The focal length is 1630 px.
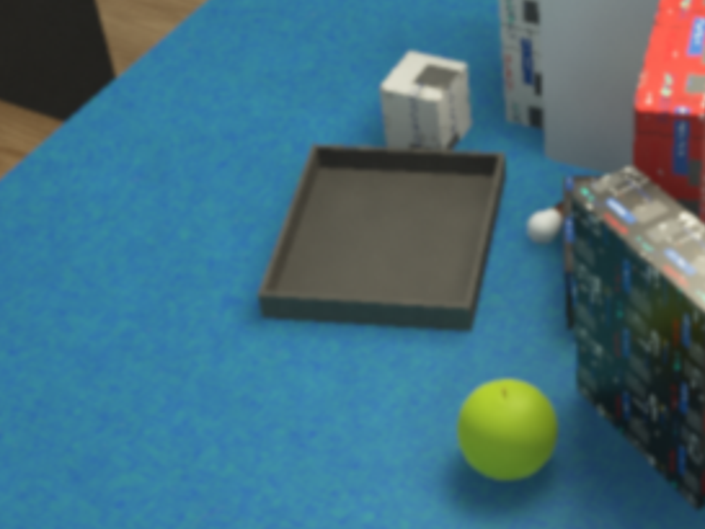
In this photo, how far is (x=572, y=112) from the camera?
1572 millimetres

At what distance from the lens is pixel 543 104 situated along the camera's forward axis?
1589 mm

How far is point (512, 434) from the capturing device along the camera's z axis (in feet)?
4.187

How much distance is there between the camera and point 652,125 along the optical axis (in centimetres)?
122.9

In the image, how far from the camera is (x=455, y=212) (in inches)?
62.16

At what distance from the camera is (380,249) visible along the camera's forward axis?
1.552 m
